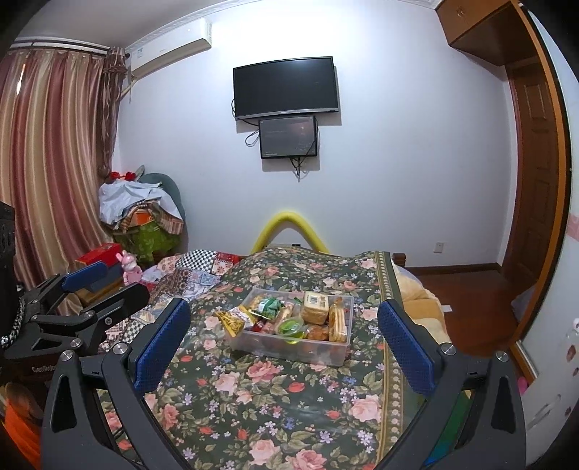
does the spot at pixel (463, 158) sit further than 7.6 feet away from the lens no
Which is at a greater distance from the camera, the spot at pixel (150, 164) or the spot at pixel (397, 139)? spot at pixel (150, 164)
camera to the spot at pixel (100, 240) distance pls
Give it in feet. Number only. 4.6
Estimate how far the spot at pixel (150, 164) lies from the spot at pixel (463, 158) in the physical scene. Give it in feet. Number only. 8.8
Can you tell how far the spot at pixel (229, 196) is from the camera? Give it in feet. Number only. 5.6
